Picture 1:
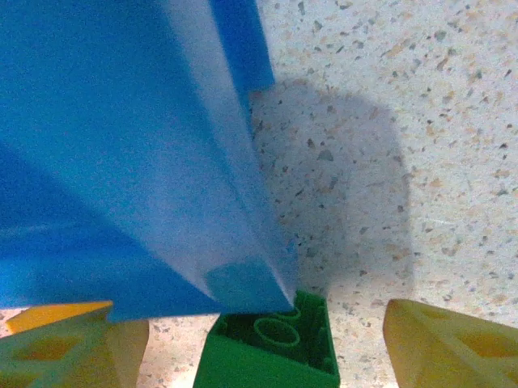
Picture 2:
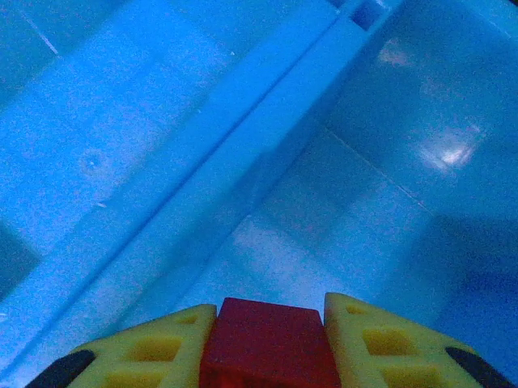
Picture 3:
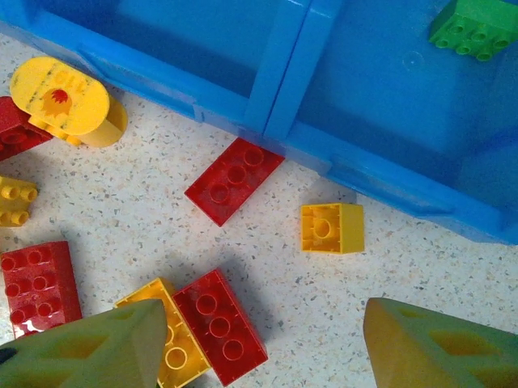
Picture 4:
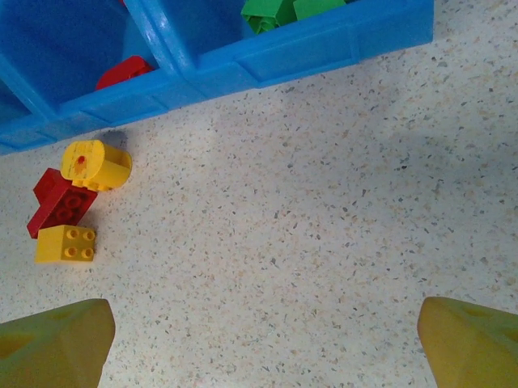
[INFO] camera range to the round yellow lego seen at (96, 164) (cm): 27.9
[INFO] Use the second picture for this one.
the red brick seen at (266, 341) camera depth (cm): 7.5
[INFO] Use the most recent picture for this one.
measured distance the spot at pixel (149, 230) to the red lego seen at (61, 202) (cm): 9.9
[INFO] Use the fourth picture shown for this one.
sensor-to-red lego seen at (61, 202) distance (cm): 29.9
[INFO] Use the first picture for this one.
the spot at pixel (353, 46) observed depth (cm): 11.0
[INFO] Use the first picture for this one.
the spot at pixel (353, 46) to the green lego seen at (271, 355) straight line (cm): 10.2
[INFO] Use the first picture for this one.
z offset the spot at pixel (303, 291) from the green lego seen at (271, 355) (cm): 4.5
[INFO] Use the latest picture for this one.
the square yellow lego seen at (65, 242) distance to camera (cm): 27.7
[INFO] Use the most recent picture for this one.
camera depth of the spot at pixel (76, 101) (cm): 26.8
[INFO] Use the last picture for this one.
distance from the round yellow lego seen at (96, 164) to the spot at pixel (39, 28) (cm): 12.5
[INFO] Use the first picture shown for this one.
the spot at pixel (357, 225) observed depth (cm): 11.3
